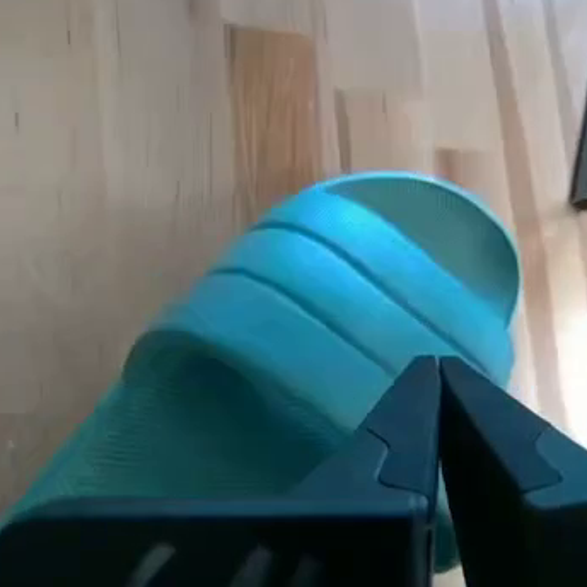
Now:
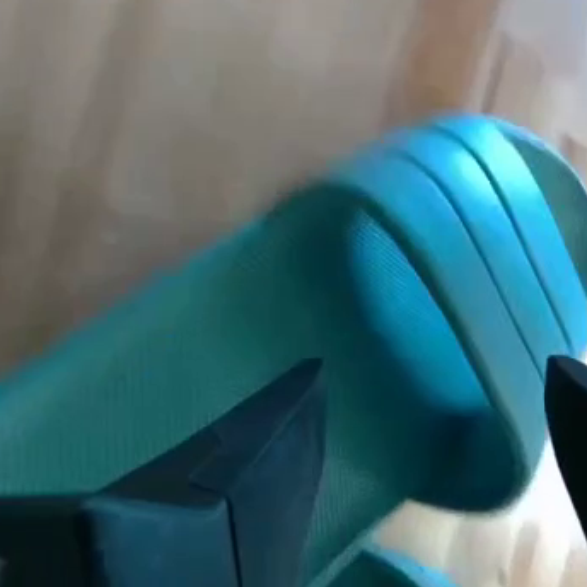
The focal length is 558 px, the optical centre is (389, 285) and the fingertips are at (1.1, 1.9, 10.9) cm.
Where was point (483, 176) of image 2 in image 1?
[325, 252]
